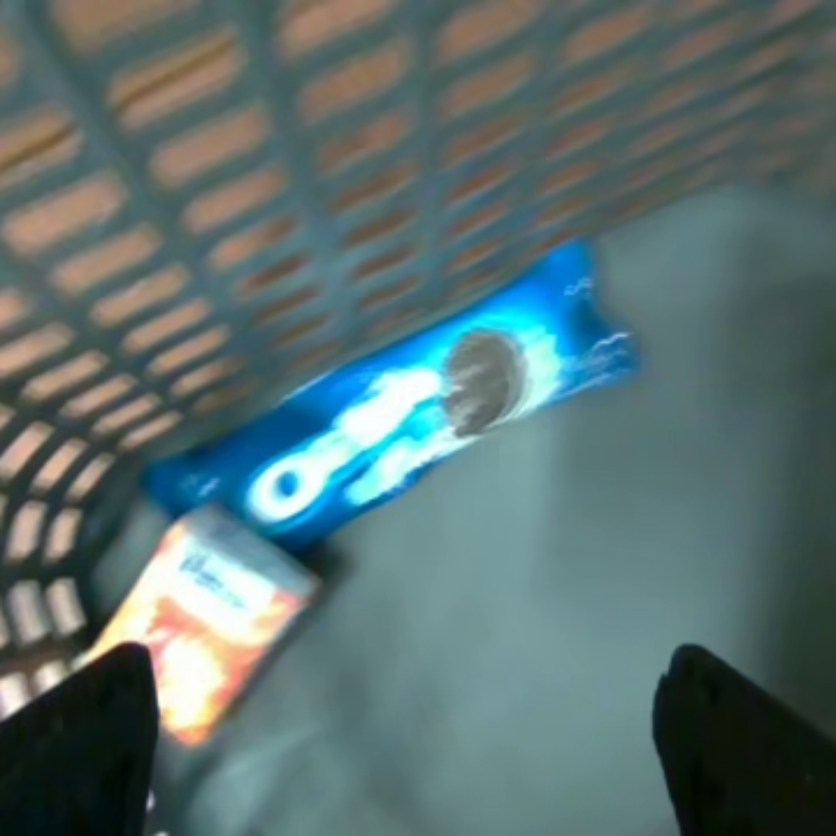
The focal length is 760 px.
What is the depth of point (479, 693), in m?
0.300
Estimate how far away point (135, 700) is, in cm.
9.6
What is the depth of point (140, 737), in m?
0.098
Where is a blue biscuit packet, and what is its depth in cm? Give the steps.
Position in the image: (342, 444)
Edge pixels: (227, 507), (597, 309)
Span in the image = √((597 - 227)² + (507 - 309)²) = 420 px
Actual span ≈ 17.1 cm
Distance from the camera = focal length × actual span / span in the image = 760 × 17.1 / 420 = 30.9 cm
